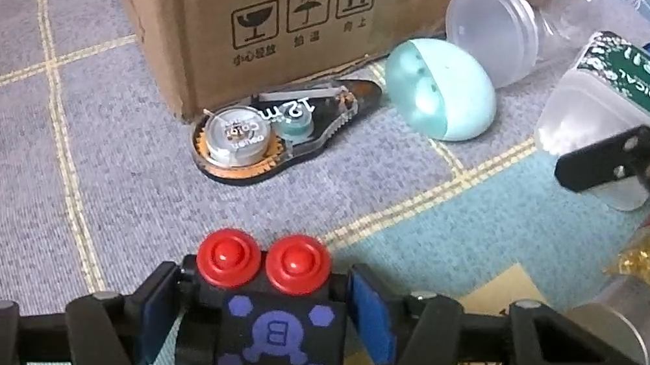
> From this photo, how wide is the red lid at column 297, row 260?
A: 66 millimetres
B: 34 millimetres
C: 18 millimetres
C: 18 millimetres
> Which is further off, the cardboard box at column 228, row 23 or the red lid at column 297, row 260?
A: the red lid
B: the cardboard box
B: the cardboard box
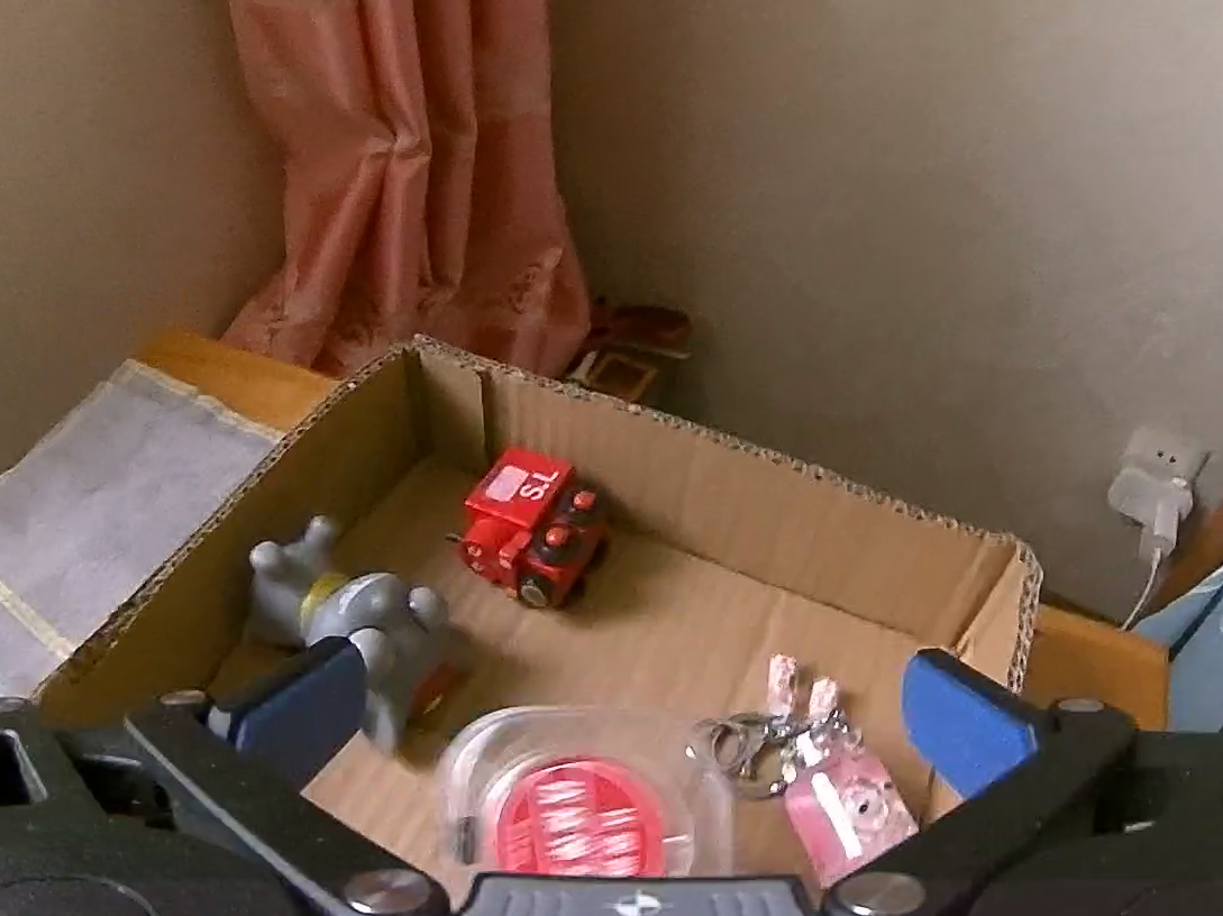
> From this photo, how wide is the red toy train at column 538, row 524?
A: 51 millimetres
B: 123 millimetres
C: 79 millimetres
A: 51 millimetres
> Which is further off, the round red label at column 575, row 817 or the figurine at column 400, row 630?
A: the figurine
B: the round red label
A: the figurine
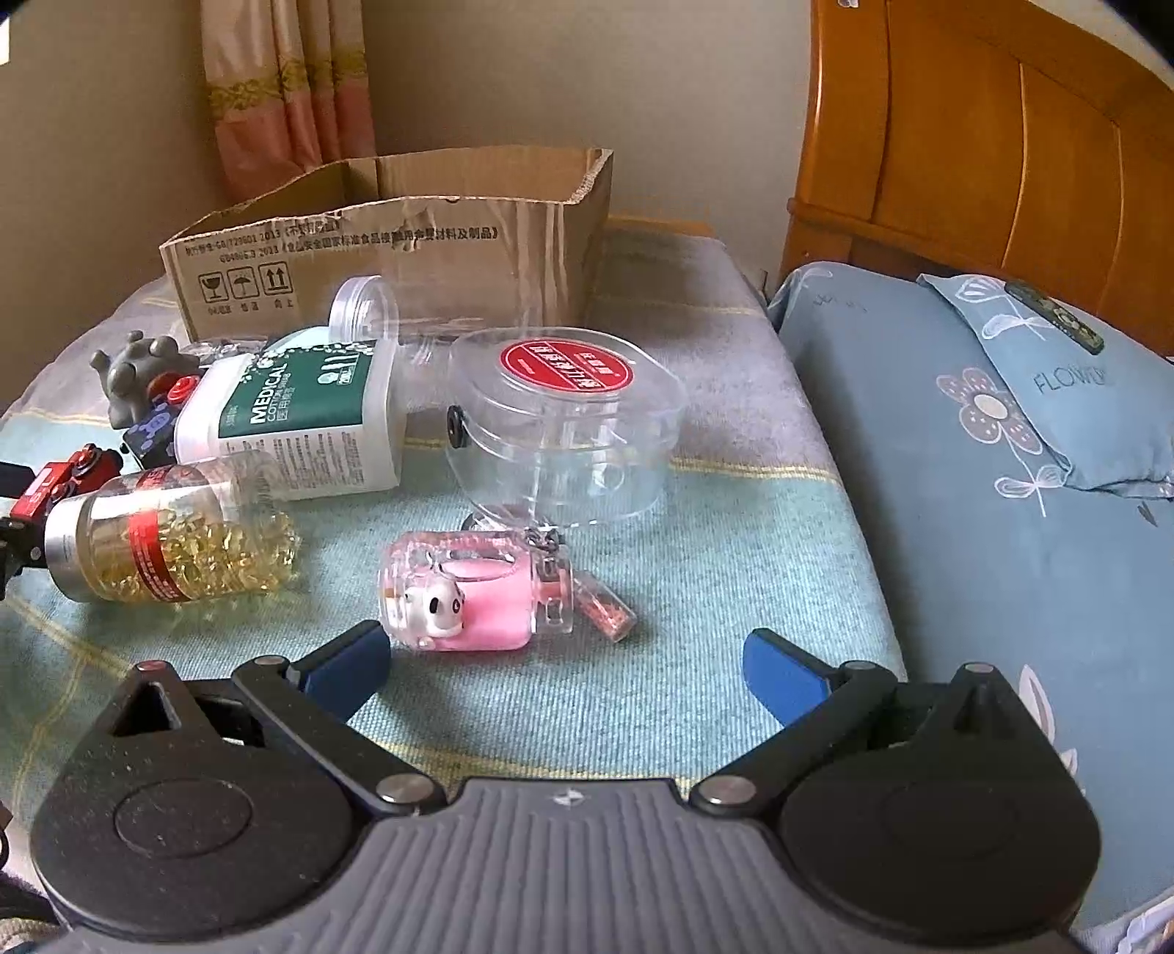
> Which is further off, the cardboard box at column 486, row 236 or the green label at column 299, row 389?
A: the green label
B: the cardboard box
B: the cardboard box
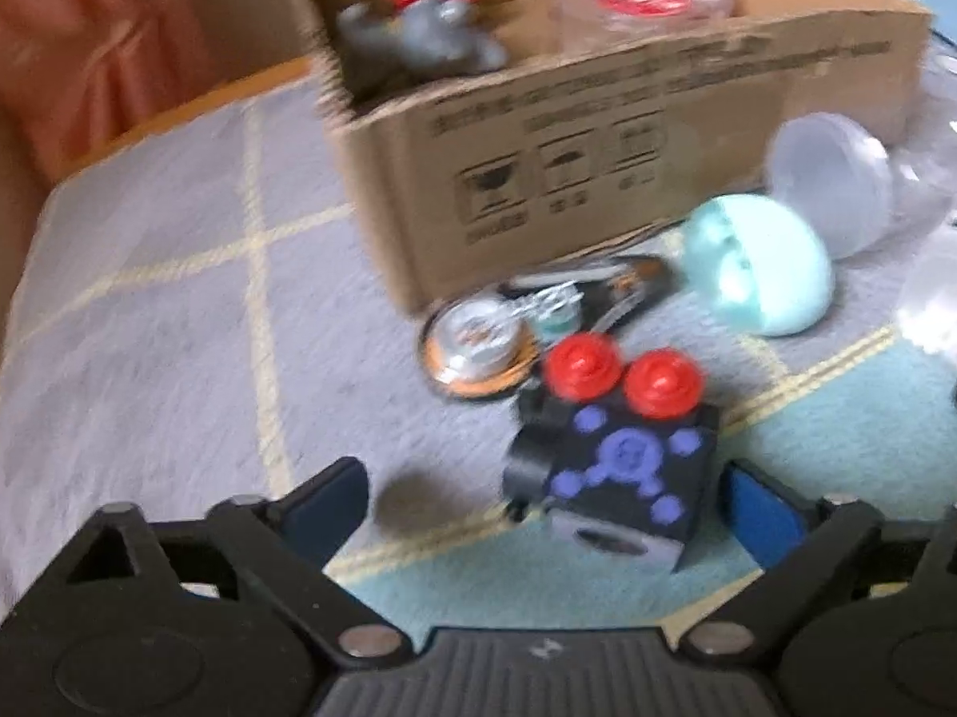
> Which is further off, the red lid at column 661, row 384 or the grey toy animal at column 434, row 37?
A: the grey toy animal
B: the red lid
A: the grey toy animal
